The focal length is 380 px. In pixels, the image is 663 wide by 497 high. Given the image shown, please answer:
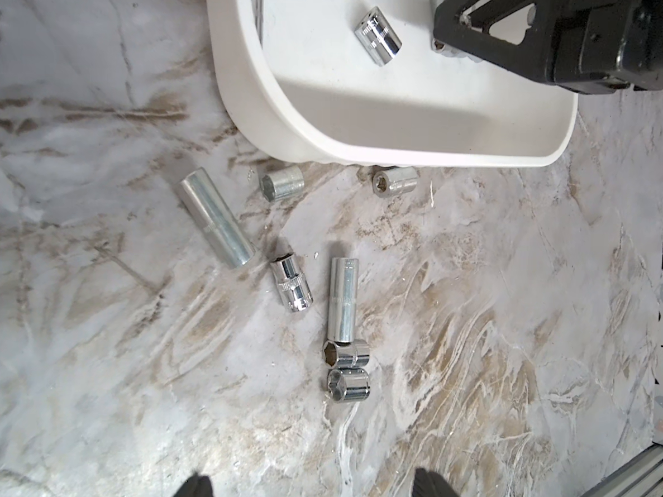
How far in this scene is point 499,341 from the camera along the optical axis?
0.333 m

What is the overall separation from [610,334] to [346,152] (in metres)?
0.464

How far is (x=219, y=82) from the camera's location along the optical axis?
0.599 ft

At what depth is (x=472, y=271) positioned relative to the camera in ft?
1.022

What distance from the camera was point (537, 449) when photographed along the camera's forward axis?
0.371m

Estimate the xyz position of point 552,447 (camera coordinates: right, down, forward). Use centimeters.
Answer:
(23.0, 19.4, 38.7)

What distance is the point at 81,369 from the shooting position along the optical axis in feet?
0.521

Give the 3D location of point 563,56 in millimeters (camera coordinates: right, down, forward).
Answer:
(93, -72, 163)

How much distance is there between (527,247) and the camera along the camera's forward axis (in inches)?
14.06

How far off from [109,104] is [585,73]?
0.197 m

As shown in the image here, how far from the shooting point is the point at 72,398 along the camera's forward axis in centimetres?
15.6

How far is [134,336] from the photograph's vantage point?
0.171m

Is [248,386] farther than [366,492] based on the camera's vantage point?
No

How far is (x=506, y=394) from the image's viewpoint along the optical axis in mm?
341

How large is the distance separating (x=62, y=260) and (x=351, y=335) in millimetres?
150

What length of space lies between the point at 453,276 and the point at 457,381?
8.0cm

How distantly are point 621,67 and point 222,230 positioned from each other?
6.65 inches

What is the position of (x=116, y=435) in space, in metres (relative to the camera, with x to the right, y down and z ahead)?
(-0.100, 0.082, 0.165)

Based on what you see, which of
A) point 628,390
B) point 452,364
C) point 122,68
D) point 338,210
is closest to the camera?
point 122,68

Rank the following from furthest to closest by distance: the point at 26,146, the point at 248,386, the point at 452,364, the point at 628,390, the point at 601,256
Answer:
the point at 628,390 > the point at 601,256 > the point at 452,364 > the point at 248,386 > the point at 26,146

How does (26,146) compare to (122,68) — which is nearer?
(26,146)

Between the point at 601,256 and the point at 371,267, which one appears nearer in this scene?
the point at 371,267

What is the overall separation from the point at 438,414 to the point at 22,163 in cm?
29.4
